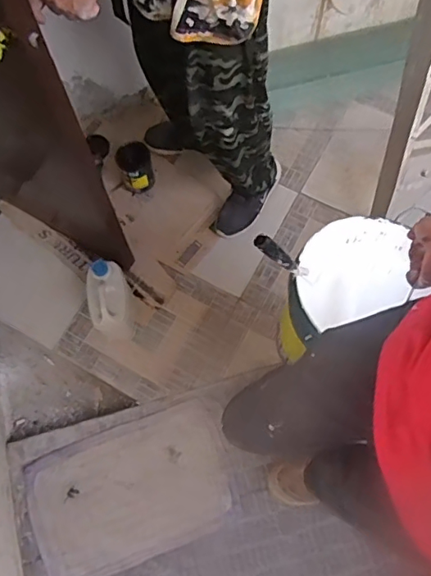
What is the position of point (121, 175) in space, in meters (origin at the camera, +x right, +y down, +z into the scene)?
(-0.305, -0.366, 1.686)

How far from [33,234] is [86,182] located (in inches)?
19.18

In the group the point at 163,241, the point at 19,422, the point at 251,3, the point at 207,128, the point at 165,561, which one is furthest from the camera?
the point at 163,241

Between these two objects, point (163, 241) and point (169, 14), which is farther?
point (163, 241)

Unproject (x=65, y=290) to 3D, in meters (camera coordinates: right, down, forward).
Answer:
(-0.472, 0.007, 1.631)

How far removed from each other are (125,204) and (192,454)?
32.47 inches

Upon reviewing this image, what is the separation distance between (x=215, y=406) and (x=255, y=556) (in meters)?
0.403

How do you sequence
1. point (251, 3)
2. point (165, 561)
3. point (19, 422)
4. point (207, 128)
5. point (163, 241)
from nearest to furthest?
1. point (251, 3)
2. point (207, 128)
3. point (165, 561)
4. point (19, 422)
5. point (163, 241)

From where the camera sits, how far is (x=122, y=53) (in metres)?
1.707

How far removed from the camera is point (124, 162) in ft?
5.499

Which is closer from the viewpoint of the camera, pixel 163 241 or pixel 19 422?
pixel 19 422

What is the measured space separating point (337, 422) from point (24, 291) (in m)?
1.171

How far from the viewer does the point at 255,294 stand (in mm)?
1591

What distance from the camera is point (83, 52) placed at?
1.674 meters

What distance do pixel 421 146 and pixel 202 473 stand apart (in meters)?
1.071

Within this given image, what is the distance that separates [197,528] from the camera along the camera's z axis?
141.4cm

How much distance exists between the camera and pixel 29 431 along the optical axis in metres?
1.519

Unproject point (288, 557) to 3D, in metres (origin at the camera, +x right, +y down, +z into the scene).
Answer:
(0.190, 0.707, 1.385)

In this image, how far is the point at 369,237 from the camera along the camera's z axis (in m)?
1.093

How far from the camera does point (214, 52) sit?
3.270 ft

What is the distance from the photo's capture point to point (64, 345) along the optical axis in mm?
1577

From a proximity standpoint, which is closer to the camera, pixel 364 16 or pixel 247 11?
pixel 247 11

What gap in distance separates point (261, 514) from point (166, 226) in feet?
2.974
